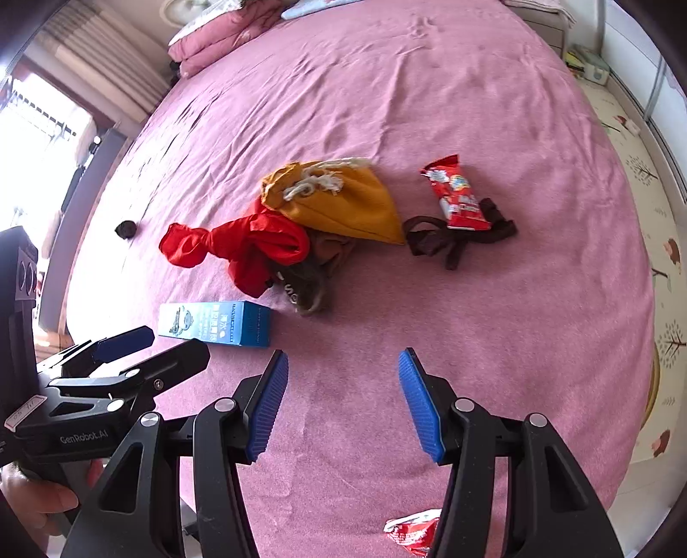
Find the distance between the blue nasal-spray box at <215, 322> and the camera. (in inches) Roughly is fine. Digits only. 10
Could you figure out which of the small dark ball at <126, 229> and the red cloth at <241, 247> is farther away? small dark ball
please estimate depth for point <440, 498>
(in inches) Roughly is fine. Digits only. 7
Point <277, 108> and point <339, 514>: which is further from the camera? point <277, 108>
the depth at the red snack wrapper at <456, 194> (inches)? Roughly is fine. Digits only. 8
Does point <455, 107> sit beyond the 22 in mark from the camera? no
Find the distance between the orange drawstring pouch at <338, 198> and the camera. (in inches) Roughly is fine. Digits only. 9
